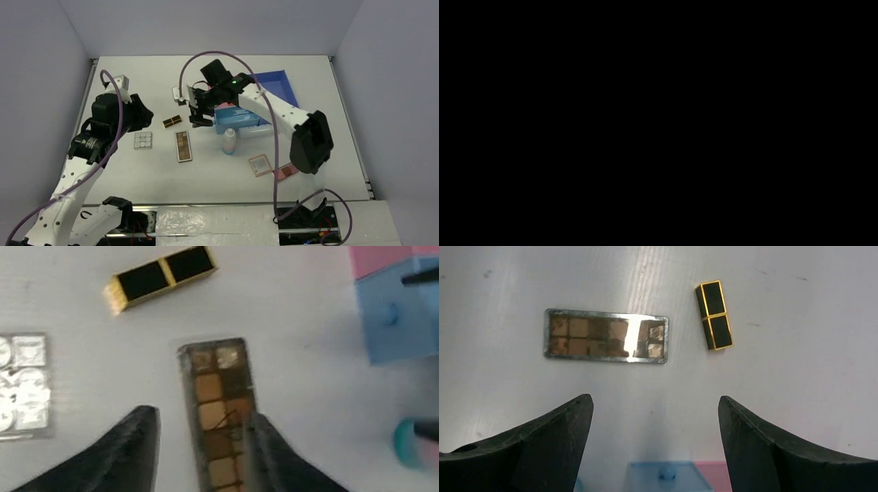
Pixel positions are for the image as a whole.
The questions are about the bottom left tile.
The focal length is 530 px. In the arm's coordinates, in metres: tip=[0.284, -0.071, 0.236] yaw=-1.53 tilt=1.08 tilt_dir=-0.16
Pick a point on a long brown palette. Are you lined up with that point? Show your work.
Long brown palette: at (219, 425)
Where the gripper would land, going straight down: (95, 437)
Error right in the image: about 0.088 m
Error up in the image: about 0.010 m
Image right, in the arm's axes = (cos(yaw), sin(yaw)) = (cos(-1.53), sin(-1.53)) = (0.041, -0.999)
Image up, in the arm's axes = (-sin(yaw), cos(yaw)) = (0.999, 0.041)
Move = error right * image right + error up * image up = 0.088 * (0.041, -0.999) + 0.010 * (0.999, 0.041) = (0.014, -0.088) m
New position = tip + move = (0.284, -0.071) + (0.014, -0.088) = (0.298, -0.159) m
Length of the move = sqrt(0.014^2 + (-0.088)^2) = 0.089 m
Lined up (within 0.02 m)? 0.089 >= 0.02, so no
